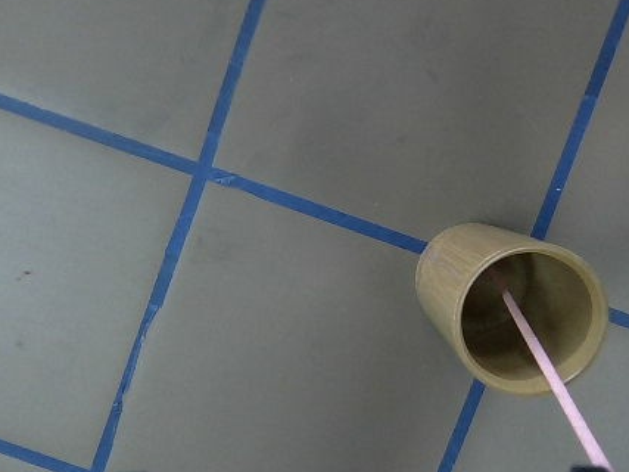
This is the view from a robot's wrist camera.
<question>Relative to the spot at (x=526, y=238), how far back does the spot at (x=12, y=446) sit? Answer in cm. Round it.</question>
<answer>12</answer>
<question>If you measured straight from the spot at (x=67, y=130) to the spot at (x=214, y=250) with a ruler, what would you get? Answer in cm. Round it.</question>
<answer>13</answer>
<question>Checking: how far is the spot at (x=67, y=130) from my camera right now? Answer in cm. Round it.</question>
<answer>48</answer>
